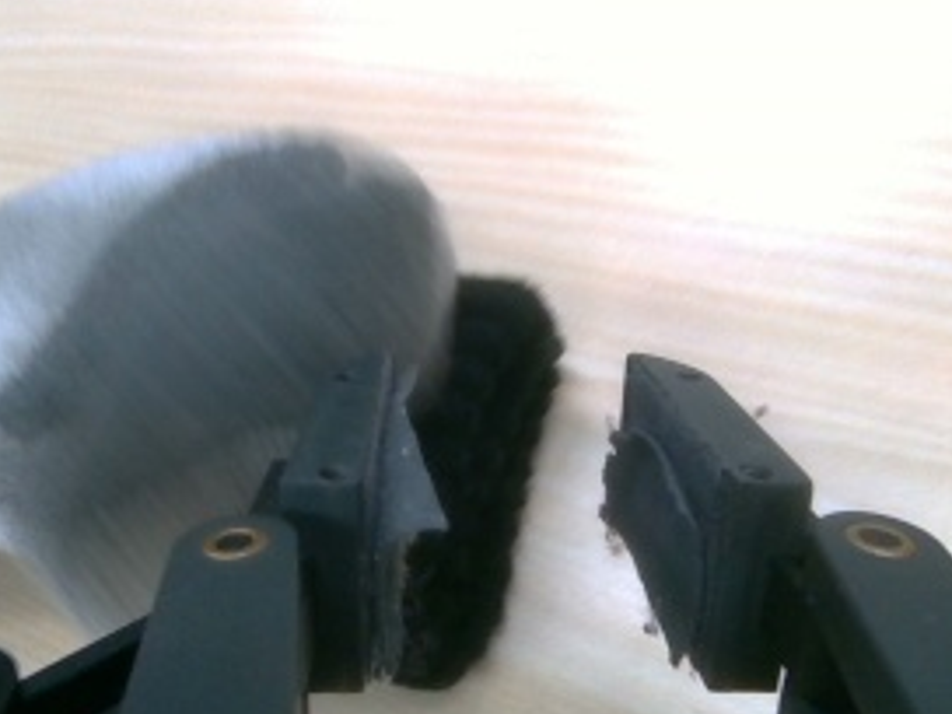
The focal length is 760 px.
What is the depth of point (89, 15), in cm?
34.5
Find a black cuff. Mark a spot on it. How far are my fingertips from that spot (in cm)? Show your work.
Where the fingertips would meet: at (499, 407), depth ≈ 11.2 cm
Black cuff: at (488, 453), depth ≈ 18.0 cm
Forward = object depth - fingertip depth = 18.0 - 11.2 = 6.8 cm
Right of the fingertips ≈ 0.3 cm
Down from the fingertips ≈ 1.5 cm
Distance = √(forward² + right² + down²) = √(6.8² + 0.3² + 1.5²) = 7.0 cm
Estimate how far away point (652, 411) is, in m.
0.094
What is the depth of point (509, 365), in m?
0.189
